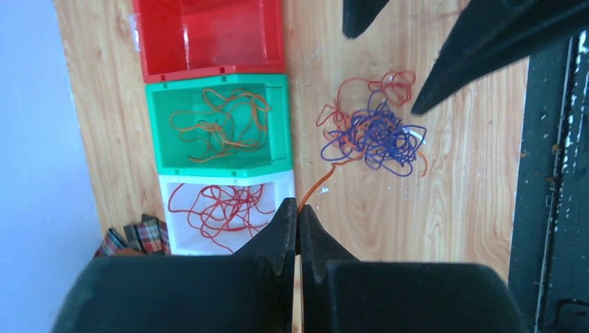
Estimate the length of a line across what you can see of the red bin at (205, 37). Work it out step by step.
True size ≈ 18.3 cm
Edges: (139, 41), (282, 33)
Size in pixels = √((282 - 139)² + (41 - 33)²) = 143 px
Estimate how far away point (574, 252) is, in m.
0.328
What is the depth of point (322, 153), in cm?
40.6
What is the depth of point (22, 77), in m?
0.481
